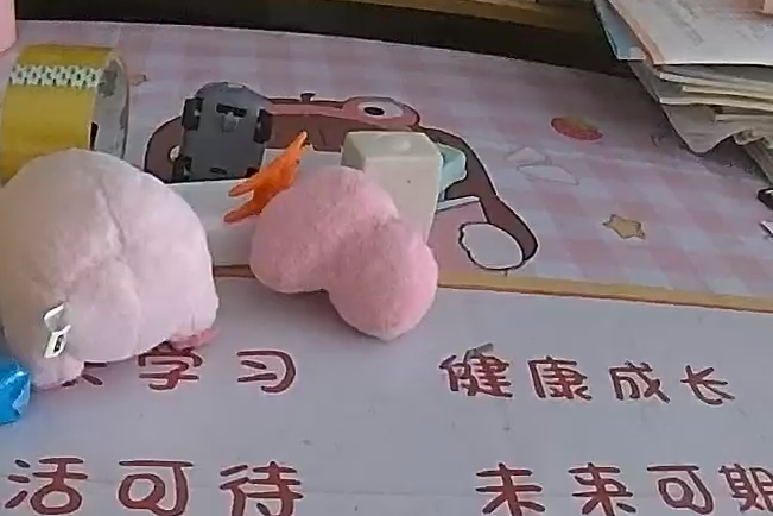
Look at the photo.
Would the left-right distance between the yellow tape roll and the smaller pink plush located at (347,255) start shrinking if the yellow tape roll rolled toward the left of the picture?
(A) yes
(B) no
B
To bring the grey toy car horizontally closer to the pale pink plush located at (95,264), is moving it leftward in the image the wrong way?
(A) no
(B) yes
A
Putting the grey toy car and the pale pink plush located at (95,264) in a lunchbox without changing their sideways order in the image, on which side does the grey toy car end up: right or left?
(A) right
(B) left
A
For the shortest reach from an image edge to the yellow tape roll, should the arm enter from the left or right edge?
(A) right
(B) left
B
